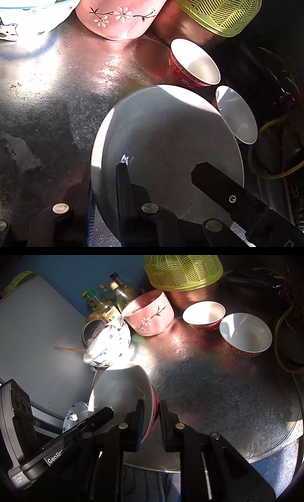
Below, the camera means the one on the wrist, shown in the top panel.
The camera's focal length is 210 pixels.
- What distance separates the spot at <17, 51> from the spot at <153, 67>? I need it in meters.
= 0.229
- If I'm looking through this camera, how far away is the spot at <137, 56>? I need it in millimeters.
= 356
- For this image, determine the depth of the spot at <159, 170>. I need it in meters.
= 0.152
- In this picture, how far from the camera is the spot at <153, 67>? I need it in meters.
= 0.362
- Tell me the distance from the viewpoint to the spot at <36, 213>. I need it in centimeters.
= 16.2
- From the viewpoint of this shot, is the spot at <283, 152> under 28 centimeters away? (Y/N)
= N.
